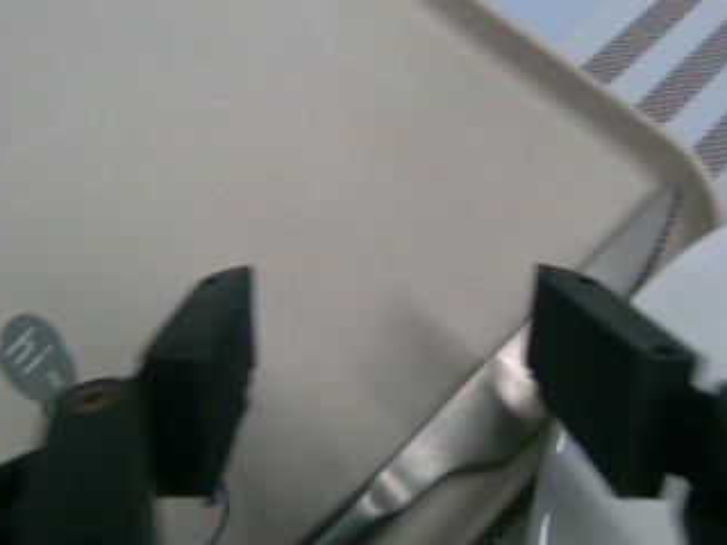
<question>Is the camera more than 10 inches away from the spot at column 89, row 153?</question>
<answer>No.</answer>
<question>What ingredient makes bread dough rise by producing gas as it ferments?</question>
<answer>Yeast</answer>
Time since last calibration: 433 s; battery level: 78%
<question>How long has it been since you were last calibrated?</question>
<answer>It has been 433 seconds since my last calibration.</answer>
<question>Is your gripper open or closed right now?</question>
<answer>Open</answer>
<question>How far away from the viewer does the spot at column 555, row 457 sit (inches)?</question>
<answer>3.8 inches.</answer>
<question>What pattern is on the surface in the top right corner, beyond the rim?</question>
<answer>It has light and grey-brown stripes running diagonally.</answer>
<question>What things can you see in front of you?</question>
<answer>A tray, a metal knife, a white dish-like object and a striped surface</answer>
